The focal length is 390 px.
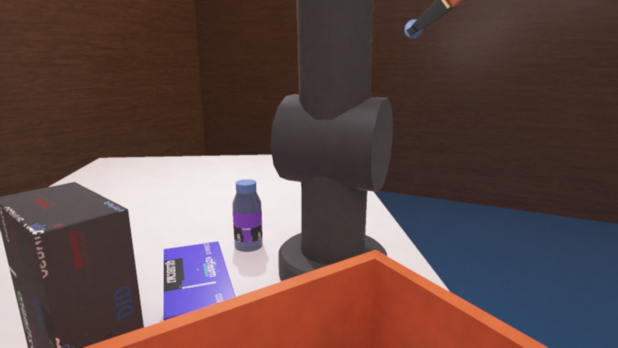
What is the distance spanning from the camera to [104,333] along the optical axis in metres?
0.29

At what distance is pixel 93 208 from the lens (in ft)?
0.94

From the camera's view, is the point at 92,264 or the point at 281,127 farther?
the point at 281,127

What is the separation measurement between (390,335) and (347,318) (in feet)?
0.12

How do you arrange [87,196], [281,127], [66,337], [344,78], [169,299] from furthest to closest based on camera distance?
1. [281,127]
2. [344,78]
3. [169,299]
4. [87,196]
5. [66,337]

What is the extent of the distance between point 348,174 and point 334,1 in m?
0.17

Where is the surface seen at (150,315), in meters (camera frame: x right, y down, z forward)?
(-0.174, 0.154, 0.429)

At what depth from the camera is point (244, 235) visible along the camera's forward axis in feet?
1.85

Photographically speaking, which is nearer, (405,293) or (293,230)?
(405,293)

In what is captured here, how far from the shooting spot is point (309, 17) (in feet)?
1.30

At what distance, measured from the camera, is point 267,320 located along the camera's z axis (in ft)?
0.86

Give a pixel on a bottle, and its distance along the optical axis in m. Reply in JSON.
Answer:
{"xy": [247, 217], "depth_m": 0.557}

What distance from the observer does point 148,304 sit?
44.8cm

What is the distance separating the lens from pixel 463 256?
2.40 meters

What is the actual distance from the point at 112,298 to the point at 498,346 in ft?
0.86

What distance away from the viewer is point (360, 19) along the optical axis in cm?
39.2

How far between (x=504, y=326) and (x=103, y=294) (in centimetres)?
26.9

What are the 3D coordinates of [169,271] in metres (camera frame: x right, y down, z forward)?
(-0.136, 0.094, 0.383)
